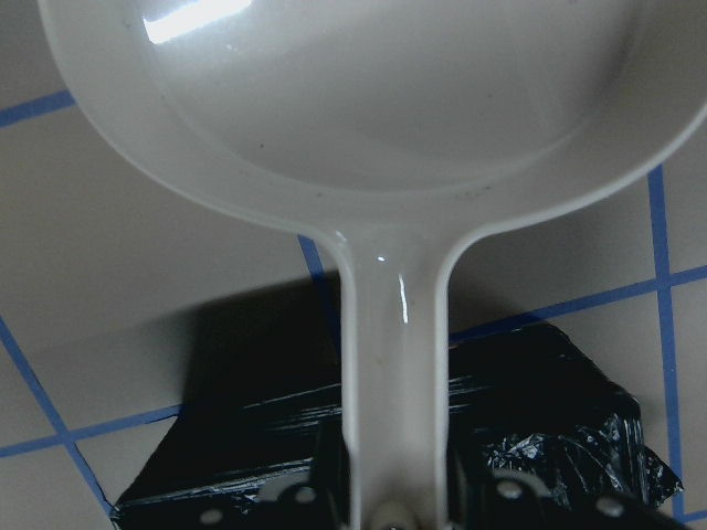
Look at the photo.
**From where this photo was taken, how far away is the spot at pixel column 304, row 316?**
15 in

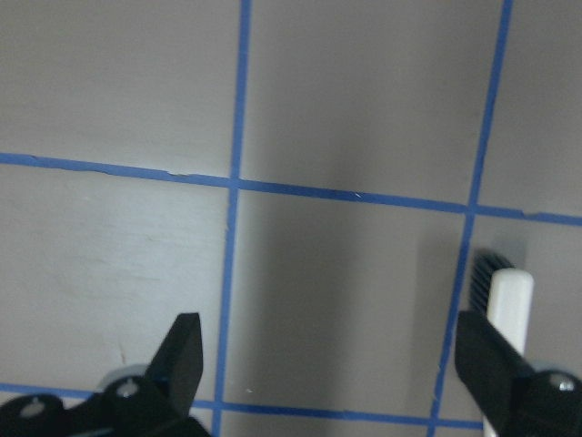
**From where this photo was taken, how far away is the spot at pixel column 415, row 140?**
17 in

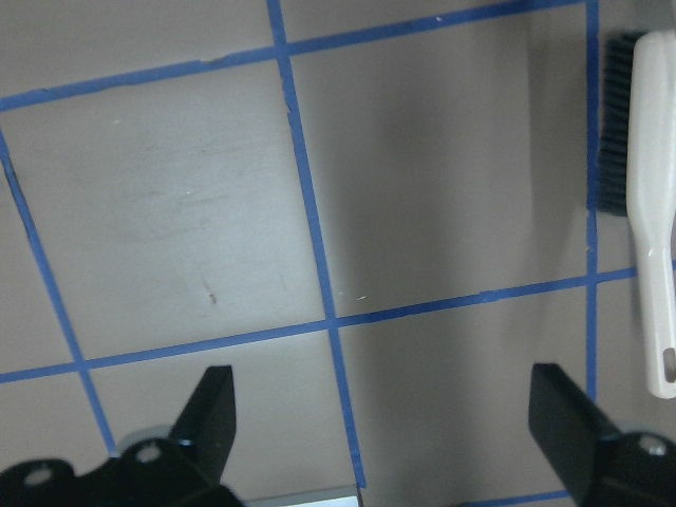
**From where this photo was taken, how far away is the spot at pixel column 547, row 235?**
17 in

